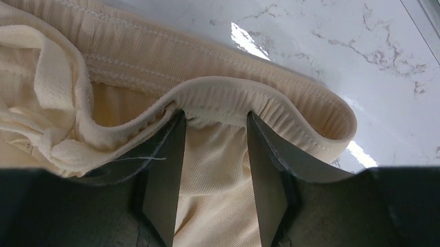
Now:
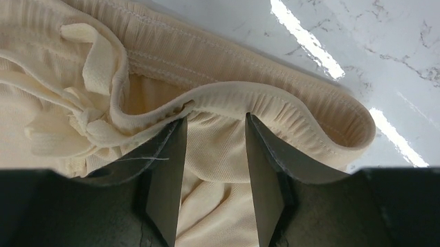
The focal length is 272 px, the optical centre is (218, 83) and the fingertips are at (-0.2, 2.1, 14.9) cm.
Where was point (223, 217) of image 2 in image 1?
[188, 239]
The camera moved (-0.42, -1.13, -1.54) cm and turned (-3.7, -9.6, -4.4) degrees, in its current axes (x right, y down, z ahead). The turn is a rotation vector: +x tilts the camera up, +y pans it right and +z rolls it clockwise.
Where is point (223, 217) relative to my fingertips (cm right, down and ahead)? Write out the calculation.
Same point in image 1: (188, 239)
Lens distortion: small
With the camera's turn undone = (188, 239) rotated by (3.7, 9.6, 4.4) degrees = (223, 214)
Disparity in y = 214 - 217 = -3 px, too small to triangulate
Depth ≈ 20.0 cm
Right of the camera ≈ 0.4 cm
Down from the camera ≈ 10.0 cm
Offset = (right, down, depth) - fingertips = (0.4, 10.0, 20.0) - (-0.2, 2.1, 14.9) = (0.6, 7.9, 5.1) cm
Between the fingers? no
